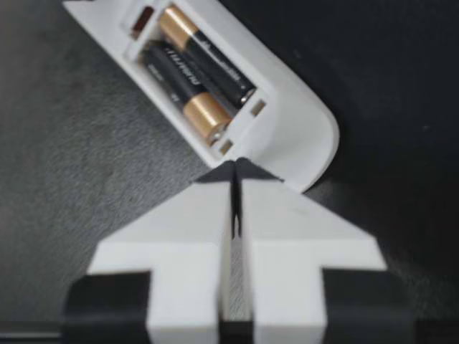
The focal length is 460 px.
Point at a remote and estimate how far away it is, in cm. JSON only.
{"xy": [300, 135], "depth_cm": 16.3}
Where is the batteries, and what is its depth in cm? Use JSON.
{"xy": [193, 75], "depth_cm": 17.6}
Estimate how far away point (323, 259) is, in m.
0.06
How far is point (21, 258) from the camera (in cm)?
27.9
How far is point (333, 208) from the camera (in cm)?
17.9
